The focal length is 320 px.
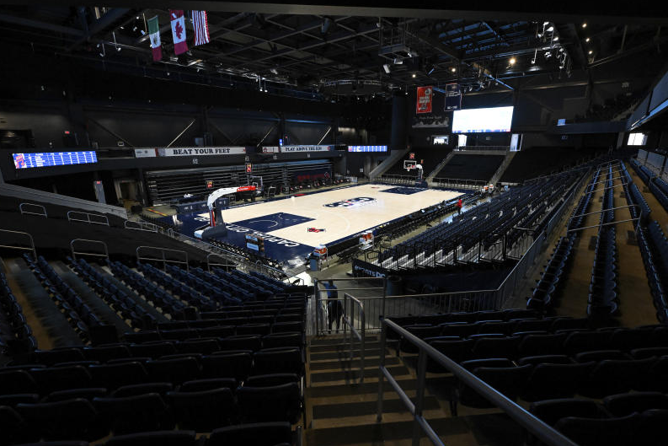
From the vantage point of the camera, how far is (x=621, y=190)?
53.9 ft

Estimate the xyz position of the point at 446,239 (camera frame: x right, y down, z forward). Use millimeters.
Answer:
(4777, 688, 13585)

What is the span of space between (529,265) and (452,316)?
14.8 feet

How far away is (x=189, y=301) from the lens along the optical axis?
8557 millimetres

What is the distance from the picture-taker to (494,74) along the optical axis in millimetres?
28292

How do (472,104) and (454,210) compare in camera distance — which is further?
(472,104)

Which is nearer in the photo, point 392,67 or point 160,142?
point 392,67

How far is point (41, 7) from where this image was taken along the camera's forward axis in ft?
60.5

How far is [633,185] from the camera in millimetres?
14793

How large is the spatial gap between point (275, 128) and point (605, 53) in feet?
105

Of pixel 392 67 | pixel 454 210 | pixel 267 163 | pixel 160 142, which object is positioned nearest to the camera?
pixel 392 67

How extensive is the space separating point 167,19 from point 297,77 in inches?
673

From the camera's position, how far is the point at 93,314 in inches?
251

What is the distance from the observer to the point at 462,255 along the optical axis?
11.3 metres

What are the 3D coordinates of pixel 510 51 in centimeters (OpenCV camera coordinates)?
(1330, -1294, 2463)

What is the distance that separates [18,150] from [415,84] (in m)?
35.7

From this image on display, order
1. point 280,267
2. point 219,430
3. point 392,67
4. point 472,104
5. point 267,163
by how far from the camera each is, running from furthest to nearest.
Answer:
1. point 472,104
2. point 267,163
3. point 392,67
4. point 280,267
5. point 219,430

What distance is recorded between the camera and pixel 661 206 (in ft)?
43.2

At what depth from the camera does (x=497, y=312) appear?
17.1 ft

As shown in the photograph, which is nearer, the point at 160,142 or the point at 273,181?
the point at 160,142

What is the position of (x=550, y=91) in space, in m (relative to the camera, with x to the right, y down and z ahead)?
(24.12, -14.60, 36.15)

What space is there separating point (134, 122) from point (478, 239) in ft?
97.2

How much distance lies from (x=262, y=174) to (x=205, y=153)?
7.84 m
